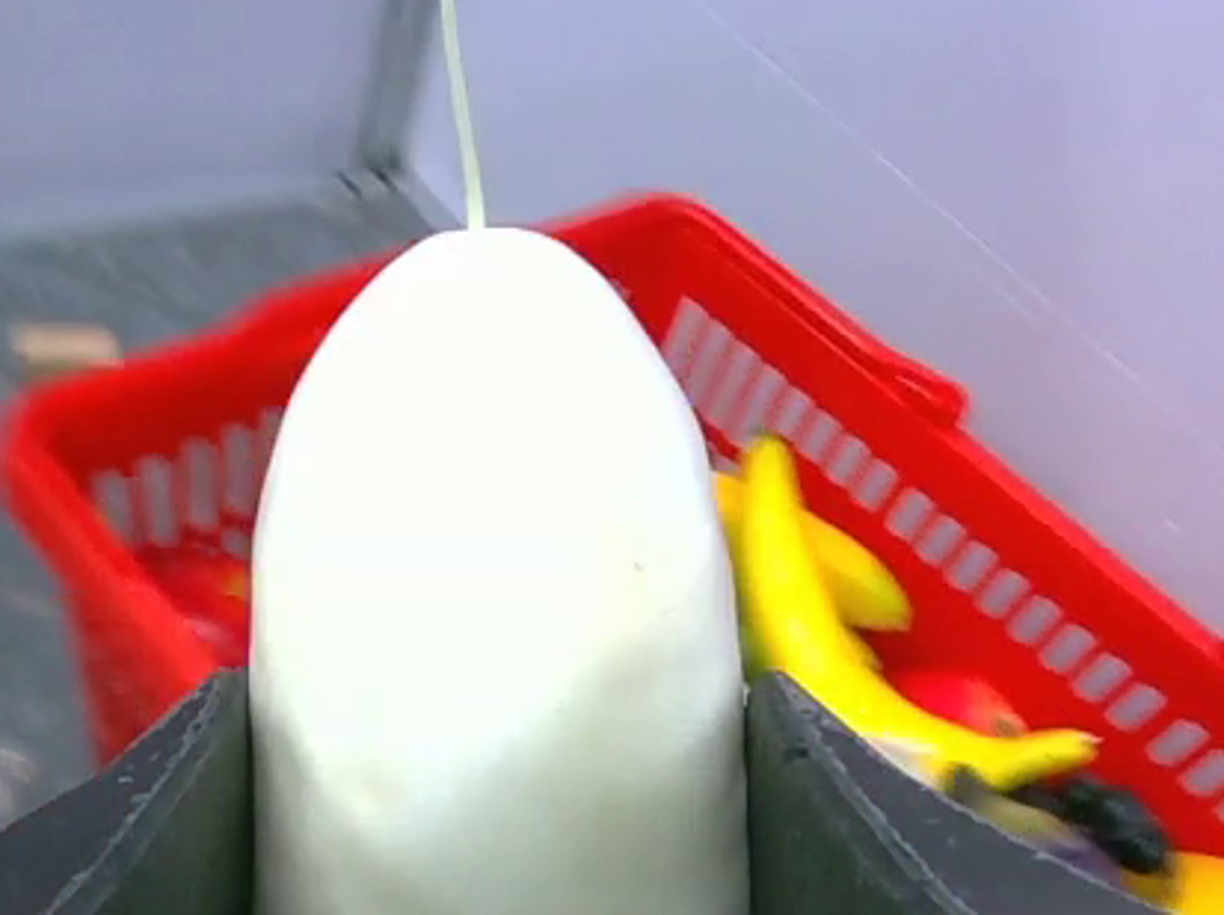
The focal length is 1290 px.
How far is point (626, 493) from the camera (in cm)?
13.0
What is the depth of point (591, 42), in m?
0.780
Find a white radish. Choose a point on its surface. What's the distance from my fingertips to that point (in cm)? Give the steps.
Where the fingertips would meet: at (507, 697), depth ≈ 15.0 cm
White radish: at (496, 688), depth ≈ 12.1 cm
Forward = object depth − fingertip depth = 12.1 − 15.0 = -2.9 cm
Right of the fingertips ≈ -0.1 cm
Down from the fingertips ≈ -0.4 cm
Straight-line distance = √(forward² + right² + down²) = √((-2.9)² + (-0.1)² + (-0.4)²) = 2.9 cm
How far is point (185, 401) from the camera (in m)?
0.399
